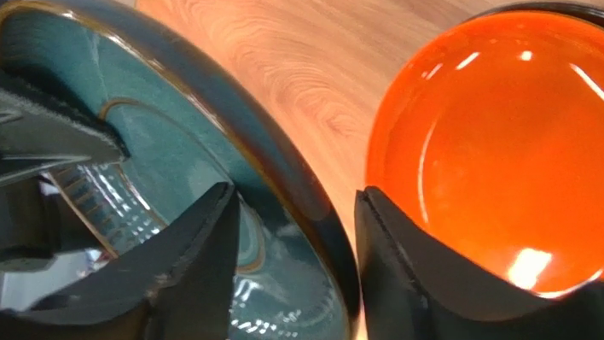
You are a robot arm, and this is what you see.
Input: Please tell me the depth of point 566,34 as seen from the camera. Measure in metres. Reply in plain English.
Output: 0.211m.
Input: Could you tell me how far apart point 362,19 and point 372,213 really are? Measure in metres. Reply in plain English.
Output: Close to 0.230m.
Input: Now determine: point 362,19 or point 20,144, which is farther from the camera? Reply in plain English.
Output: I'd go with point 362,19.
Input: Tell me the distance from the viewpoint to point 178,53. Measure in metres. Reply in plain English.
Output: Point 178,53 sits about 0.119m away.
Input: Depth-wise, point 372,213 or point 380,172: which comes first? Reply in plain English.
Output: Should be point 372,213.
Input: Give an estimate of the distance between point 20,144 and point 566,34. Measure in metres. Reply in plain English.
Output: They're about 0.207m apart.
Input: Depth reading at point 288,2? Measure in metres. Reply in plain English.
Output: It's roughly 0.372m from the lens.
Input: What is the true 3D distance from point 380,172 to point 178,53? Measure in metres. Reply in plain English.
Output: About 0.184m.
